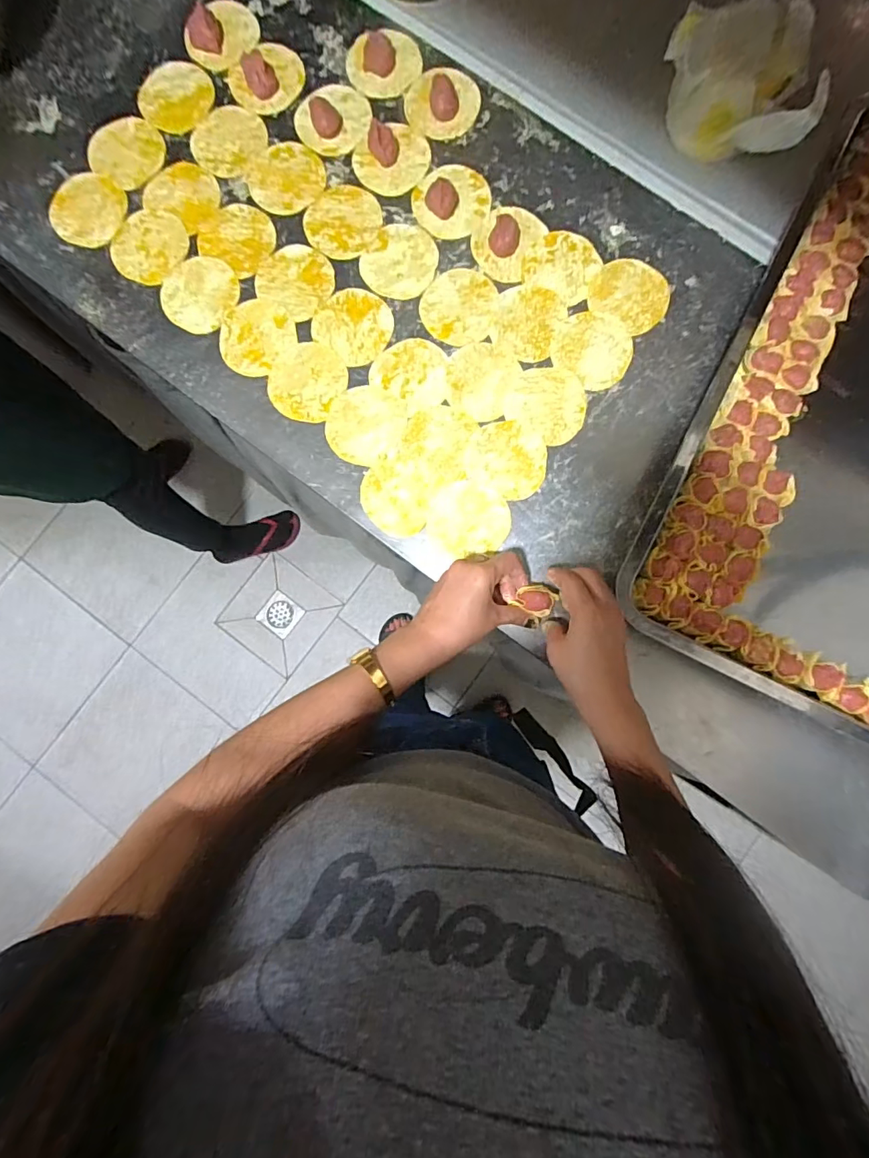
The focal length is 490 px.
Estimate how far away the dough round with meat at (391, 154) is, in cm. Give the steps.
Edges: (410, 128), (371, 192)
True size ≈ 8.1 cm
Size in the image = sqrt((410 - 371)^2 + (192 - 128)^2) = 75 px
Depth = focal length * true size / size in the image = 490 * 8.1 / 75 = 52.9 cm
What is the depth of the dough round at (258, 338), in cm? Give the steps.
Edges: (282, 308), (228, 367)
True size ≈ 8.6 cm
Size in the image = sqrt((282 - 228)^2 + (367 - 308)^2) = 80 px
Depth = focal length * true size / size in the image = 490 * 8.6 / 80 = 52.7 cm
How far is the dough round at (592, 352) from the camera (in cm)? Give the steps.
Edges: (561, 324), (624, 375)
True size ≈ 8.6 cm
Size in the image = sqrt((624 - 561)^2 + (375 - 324)^2) = 81 px
Depth = focal length * true size / size in the image = 490 * 8.6 / 81 = 52.0 cm
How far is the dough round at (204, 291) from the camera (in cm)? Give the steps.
Edges: (159, 296), (240, 296)
True size ≈ 8.8 cm
Size in the image = 240 - 159 = 81 px
Depth = focal length * true size / size in the image = 490 * 8.8 / 81 = 53.2 cm
